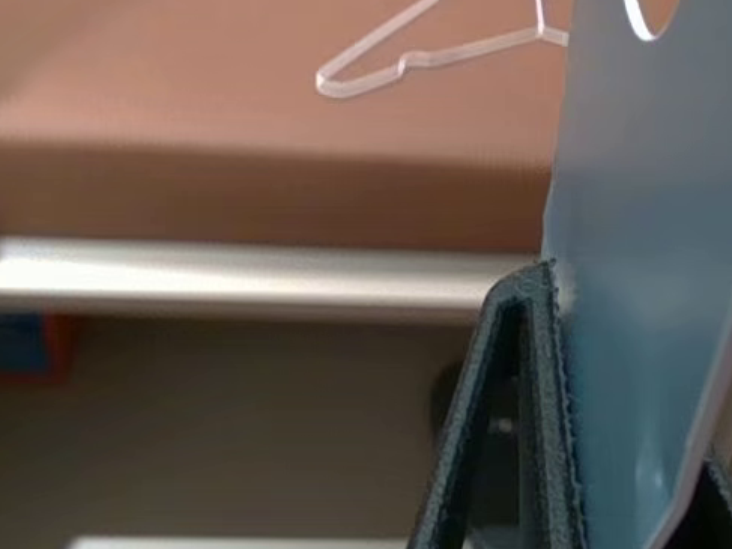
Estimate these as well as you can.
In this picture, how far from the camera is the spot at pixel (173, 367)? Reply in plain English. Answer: Roughly 44.9 in from the viewpoint.
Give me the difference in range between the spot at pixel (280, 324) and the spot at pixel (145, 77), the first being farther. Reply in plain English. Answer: Estimated 17.2 in.
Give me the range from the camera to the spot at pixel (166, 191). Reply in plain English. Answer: Maybe 28.4 in.
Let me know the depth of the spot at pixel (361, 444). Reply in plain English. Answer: 41.5 in or so.
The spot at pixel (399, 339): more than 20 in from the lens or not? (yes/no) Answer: yes
